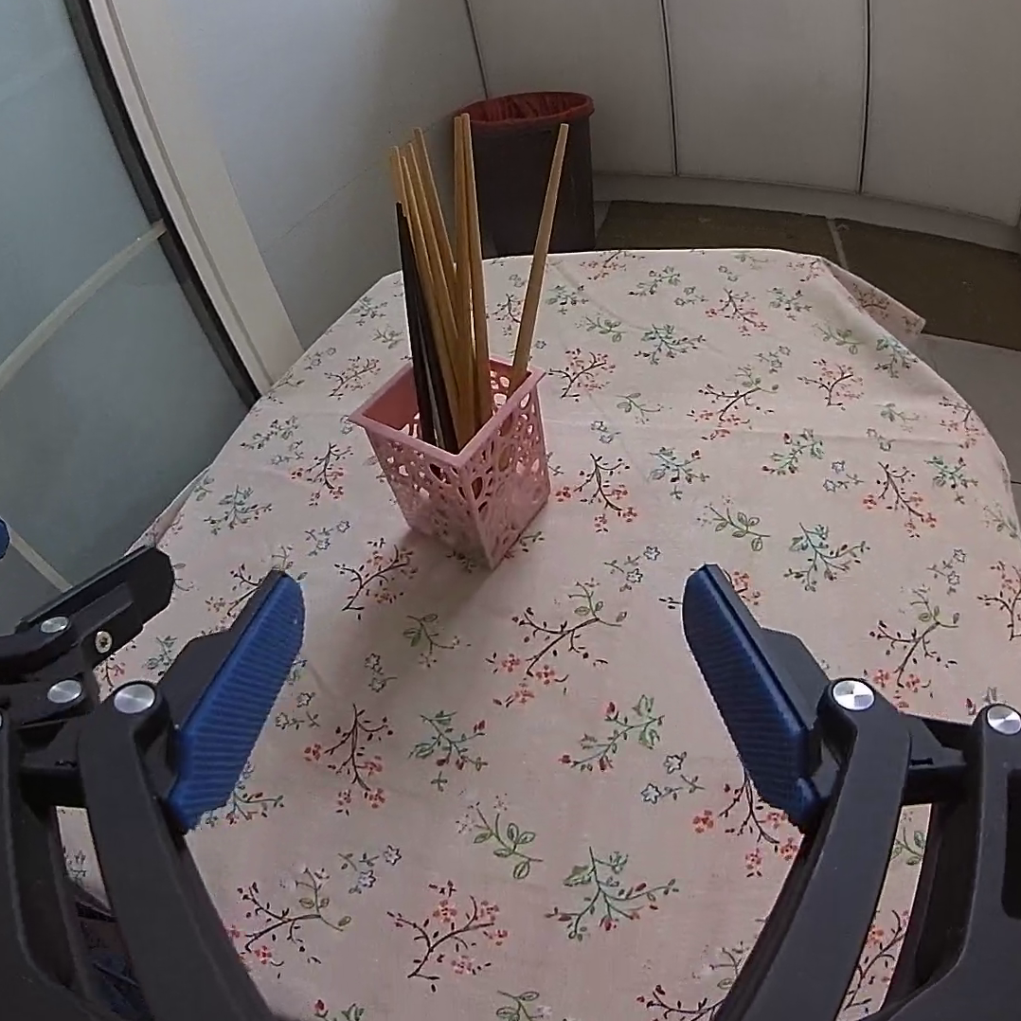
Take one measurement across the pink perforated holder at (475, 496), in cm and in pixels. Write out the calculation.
Actual size ≈ 9.5 cm
Edges: (381, 468), (545, 462)
Apparent size = sqrt((545 - 381)^2 + (468 - 462)^2) = 164 px
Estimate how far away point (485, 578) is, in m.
0.338
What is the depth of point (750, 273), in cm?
48.8
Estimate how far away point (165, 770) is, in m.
0.061
